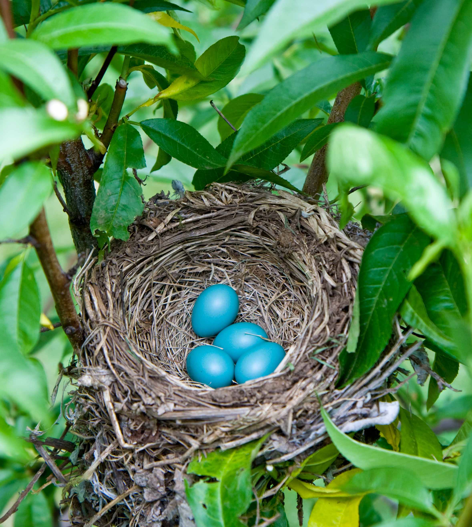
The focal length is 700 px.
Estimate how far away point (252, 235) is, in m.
0.426
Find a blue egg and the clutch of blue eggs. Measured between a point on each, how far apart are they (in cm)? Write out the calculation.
Blue egg: pixel (239, 338), depth ≈ 43.4 cm
Clutch of blue eggs: pixel (228, 342), depth ≈ 43.5 cm
Difference in the image plane ≈ 0.7 cm
Depth difference = 43.5 - 43.4 = 0.1 cm
Straight-line distance = √(difference in the image plane² + depth difference²) = √(0.7² + 0.1²) = 0.7 cm
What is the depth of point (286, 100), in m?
0.281
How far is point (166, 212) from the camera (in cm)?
40.6
